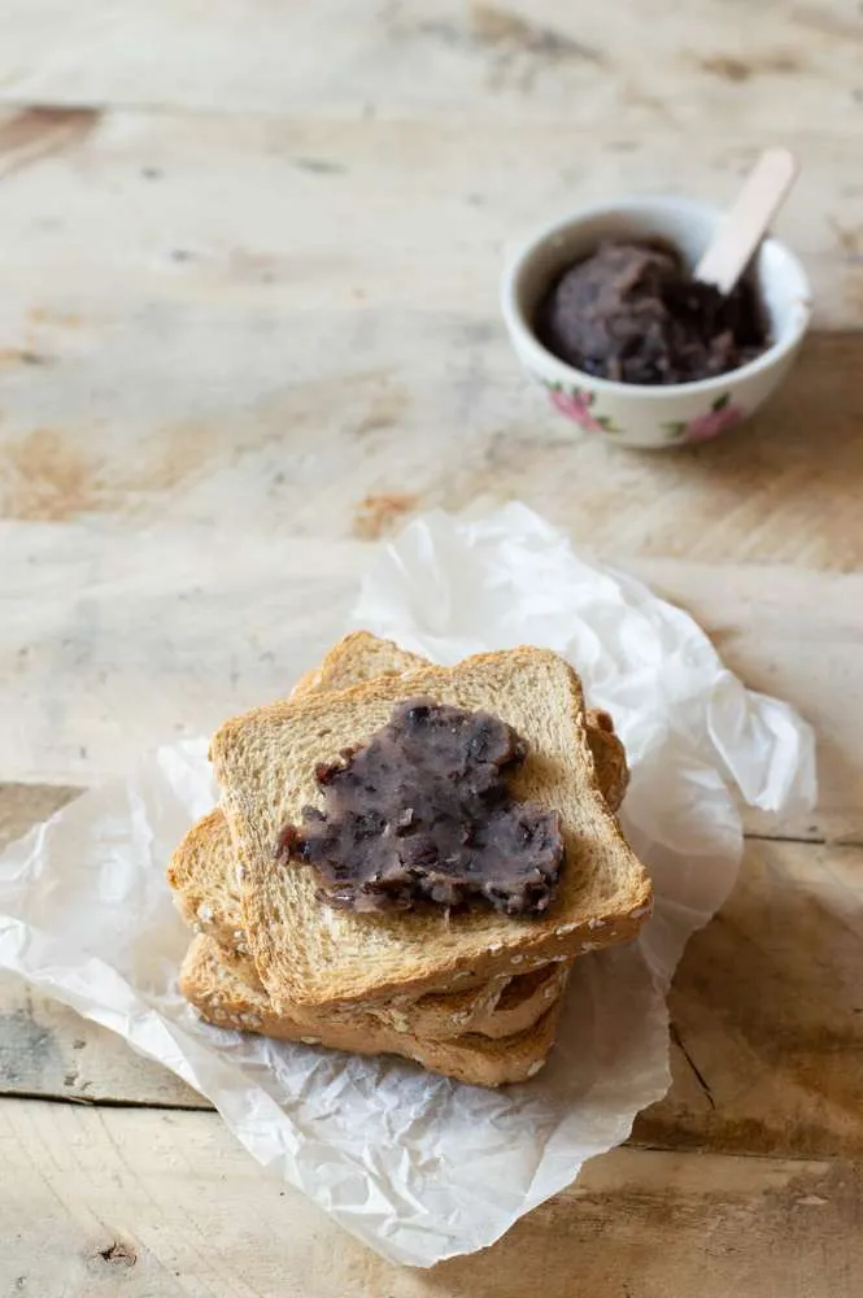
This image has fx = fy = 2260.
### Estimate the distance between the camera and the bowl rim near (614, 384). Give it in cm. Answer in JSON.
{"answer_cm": 70.7}

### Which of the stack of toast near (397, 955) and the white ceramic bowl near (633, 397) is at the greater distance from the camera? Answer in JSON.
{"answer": "white ceramic bowl"}

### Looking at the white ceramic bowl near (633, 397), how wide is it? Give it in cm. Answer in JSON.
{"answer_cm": 9.6}

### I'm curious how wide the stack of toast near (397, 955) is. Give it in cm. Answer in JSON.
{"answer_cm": 12.6}

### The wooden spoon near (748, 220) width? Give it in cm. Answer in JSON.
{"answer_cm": 1.4}

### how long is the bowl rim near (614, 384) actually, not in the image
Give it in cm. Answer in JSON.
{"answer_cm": 9.9}

